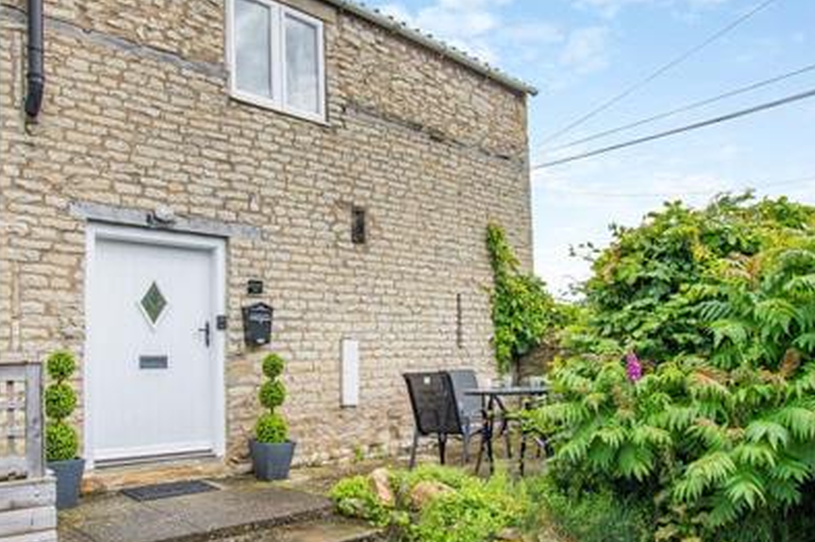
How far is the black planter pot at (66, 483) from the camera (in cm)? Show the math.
Edge pixels: (67, 459), (67, 509)
Real size ≈ 37.5 cm
Apparent size = 509 - 459 = 50 px
Focal length ≈ 760 px
Depth = focal length × real size / apparent size = 760 × 37.5 / 50 = 570.0 cm
